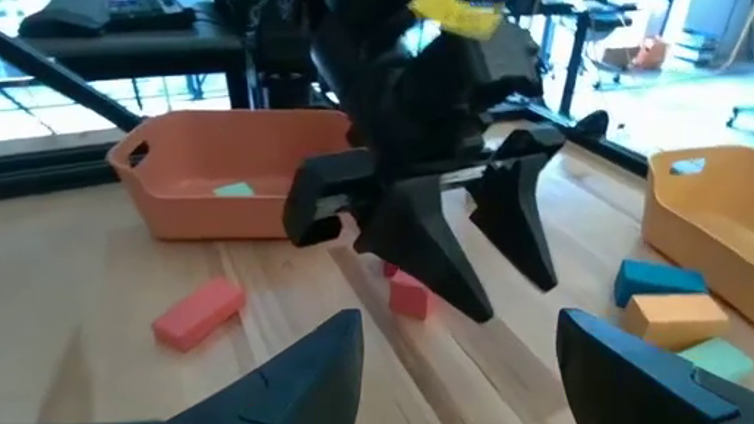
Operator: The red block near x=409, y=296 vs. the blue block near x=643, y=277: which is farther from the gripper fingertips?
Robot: the blue block
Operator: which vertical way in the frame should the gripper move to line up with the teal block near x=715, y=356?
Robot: down
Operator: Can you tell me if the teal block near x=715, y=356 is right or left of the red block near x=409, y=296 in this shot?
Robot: right
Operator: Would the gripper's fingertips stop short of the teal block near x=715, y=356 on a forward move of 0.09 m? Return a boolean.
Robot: true
